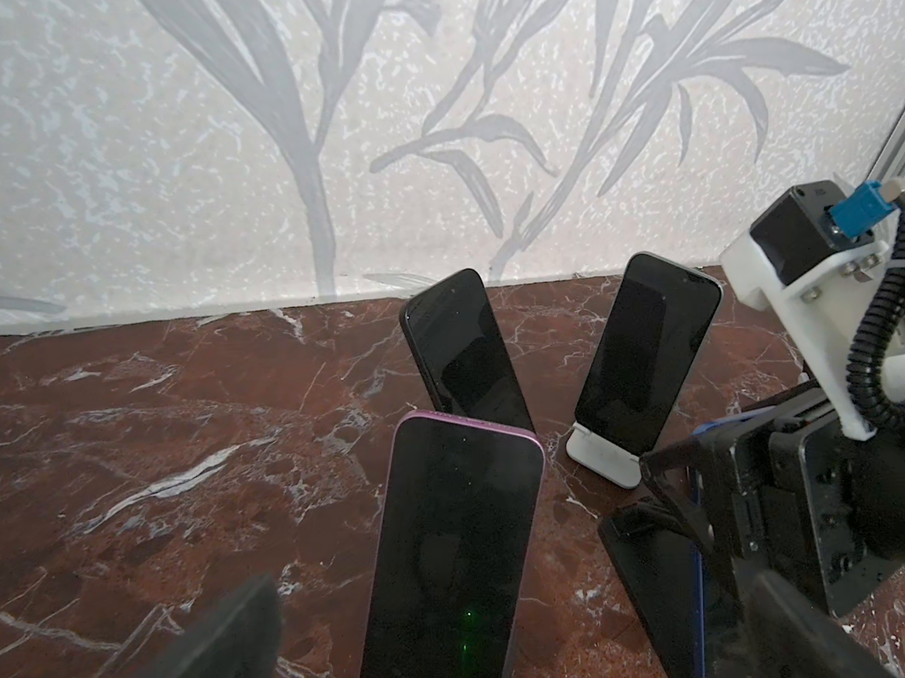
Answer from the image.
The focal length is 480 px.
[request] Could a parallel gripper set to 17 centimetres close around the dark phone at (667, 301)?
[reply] yes
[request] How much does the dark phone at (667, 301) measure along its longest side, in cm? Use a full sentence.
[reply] The longest measurement of the dark phone at (667, 301) is around 14.3 centimetres.
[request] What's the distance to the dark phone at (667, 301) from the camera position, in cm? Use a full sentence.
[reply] The depth of the dark phone at (667, 301) is 35.6 centimetres.
